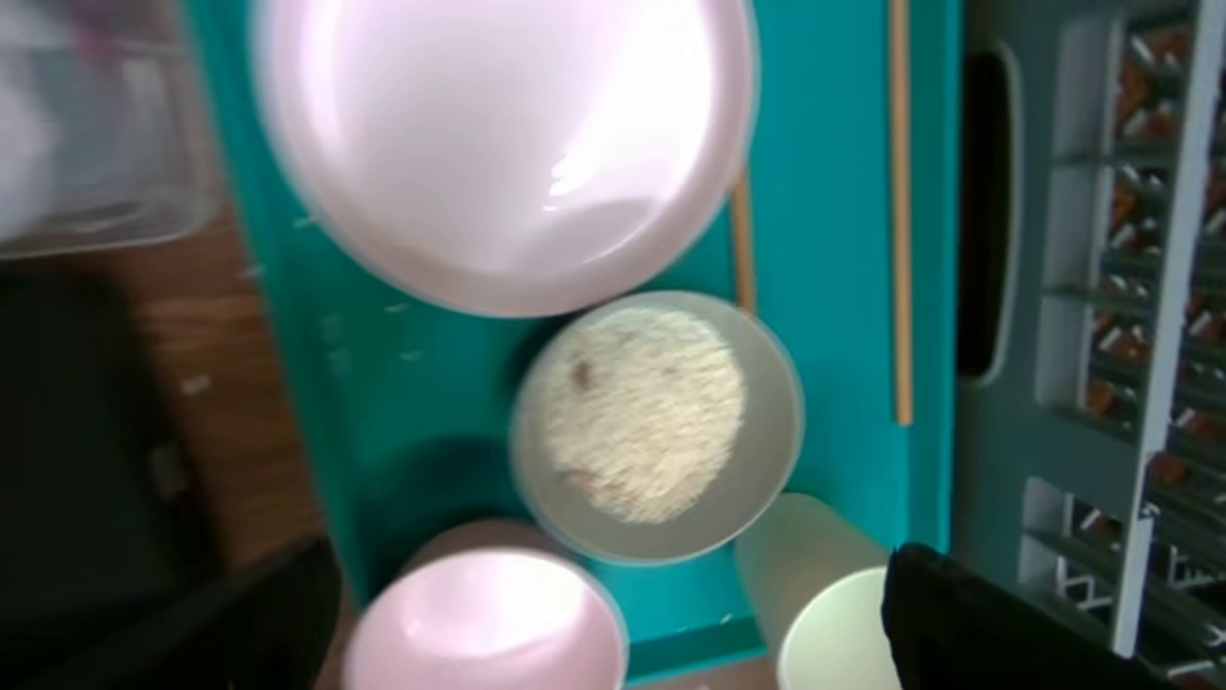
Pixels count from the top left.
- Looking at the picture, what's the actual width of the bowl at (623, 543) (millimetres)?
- 127 millimetres.
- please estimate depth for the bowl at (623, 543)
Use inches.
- 11.2 inches.
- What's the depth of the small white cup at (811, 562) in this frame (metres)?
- 0.262 metres.
